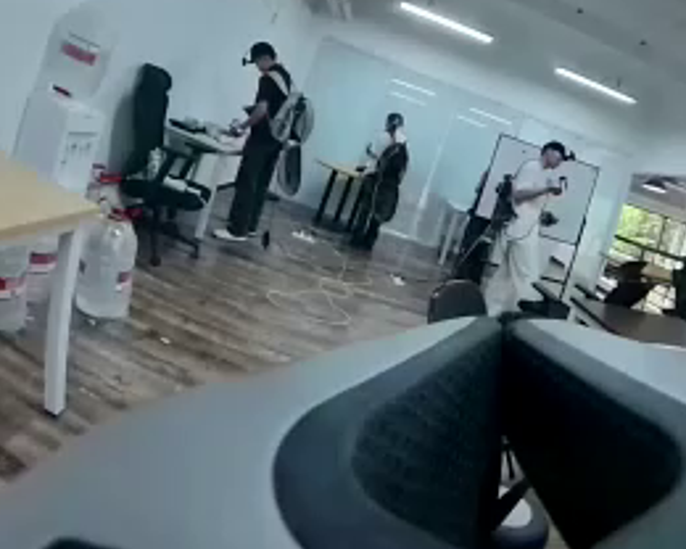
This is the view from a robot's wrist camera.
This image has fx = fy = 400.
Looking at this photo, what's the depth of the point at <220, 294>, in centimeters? 285.0cm
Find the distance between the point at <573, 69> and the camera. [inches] 164.9in
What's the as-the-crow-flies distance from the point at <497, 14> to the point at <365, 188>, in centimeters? 299.8cm
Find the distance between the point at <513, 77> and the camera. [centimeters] 442.0cm
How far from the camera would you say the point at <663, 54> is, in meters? 3.559m
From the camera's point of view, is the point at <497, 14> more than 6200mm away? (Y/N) N
